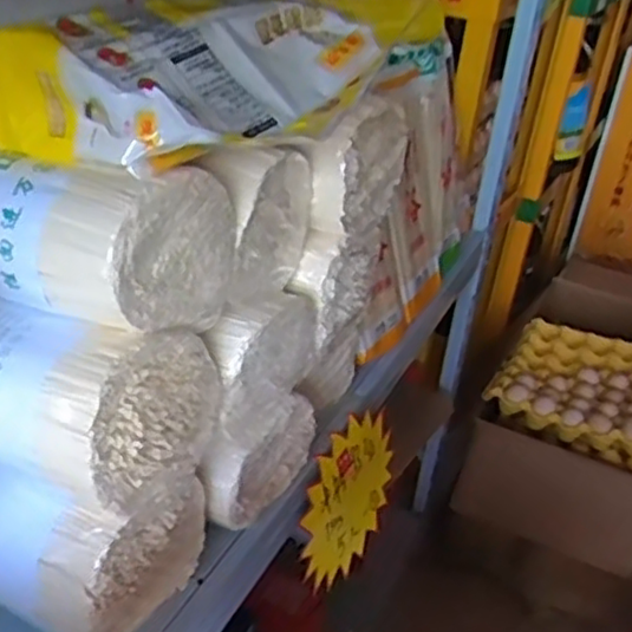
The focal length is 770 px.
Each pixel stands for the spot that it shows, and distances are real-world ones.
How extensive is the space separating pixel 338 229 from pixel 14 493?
0.285 m

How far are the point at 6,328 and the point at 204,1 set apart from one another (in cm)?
23.5

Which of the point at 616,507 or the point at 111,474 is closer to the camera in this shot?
the point at 111,474

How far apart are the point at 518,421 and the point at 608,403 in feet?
0.469

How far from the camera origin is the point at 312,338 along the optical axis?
58.4 cm

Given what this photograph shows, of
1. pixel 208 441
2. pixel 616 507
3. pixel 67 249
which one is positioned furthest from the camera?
pixel 616 507

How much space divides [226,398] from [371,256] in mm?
198

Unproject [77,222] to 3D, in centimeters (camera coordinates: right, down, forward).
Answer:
(-12.0, -4.7, 39.2)

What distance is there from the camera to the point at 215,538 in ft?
1.778

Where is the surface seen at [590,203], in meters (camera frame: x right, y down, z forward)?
(0.690, -0.281, 1.985)

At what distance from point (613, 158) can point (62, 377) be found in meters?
1.719

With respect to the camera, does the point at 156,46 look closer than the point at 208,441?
Yes

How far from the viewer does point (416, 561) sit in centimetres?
128.5

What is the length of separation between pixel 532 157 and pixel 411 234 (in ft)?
2.402

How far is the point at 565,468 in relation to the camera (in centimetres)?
118.4

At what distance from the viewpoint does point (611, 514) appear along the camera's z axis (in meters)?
1.154

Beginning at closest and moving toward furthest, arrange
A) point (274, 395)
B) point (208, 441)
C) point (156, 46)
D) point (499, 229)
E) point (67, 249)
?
point (67, 249), point (156, 46), point (208, 441), point (274, 395), point (499, 229)

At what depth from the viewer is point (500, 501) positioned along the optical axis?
1234 mm

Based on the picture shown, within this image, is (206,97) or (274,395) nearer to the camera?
(206,97)

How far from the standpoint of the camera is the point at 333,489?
2.174 feet

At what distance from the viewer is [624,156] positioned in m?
1.795

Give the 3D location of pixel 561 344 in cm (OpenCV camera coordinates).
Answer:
(43.7, 5.1, 138.7)

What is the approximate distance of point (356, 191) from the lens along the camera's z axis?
22.56 inches
